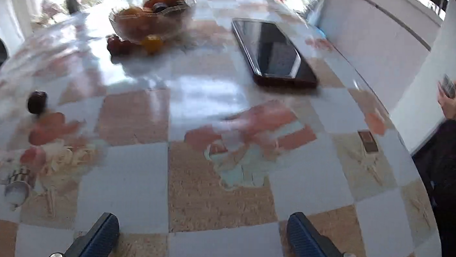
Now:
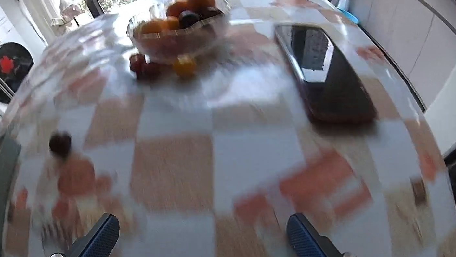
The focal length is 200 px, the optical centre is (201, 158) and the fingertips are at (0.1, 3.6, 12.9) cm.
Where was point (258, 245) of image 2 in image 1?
[208, 165]
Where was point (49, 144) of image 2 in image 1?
[27, 103]
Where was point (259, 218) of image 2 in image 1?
[209, 146]
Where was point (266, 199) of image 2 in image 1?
[215, 133]
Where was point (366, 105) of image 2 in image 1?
[307, 73]
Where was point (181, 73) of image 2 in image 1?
[150, 49]
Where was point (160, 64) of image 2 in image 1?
[132, 43]
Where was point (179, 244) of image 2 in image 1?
[135, 168]
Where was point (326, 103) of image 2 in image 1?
[270, 69]
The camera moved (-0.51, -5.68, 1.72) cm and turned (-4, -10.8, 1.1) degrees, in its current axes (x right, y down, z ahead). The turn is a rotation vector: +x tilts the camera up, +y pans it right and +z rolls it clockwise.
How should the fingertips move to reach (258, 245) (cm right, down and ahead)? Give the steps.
In image 1: (208, 165)
Lens distortion: too large to triangulate
Depth ≈ 11.3 cm
Right of the camera ≈ 3.5 cm
Down from the camera ≈ 5.4 cm
Offset = (right, down, depth) - fingertips = (3.5, 5.4, 11.3) - (0.1, 3.6, 12.9) = (3.4, 1.8, -1.6) cm
Between the fingers? maybe
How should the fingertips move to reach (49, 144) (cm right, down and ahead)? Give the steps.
In image 1: (27, 103)
Lens distortion: too large to triangulate
Depth ≈ 16.7 cm
Right of the camera ≈ -16.1 cm
Down from the camera ≈ -1.5 cm
Offset = (right, down, depth) - fingertips = (-16.1, -1.5, 16.7) - (0.1, 3.6, 12.9) = (-16.2, -5.1, 3.8) cm
Between the fingers? no
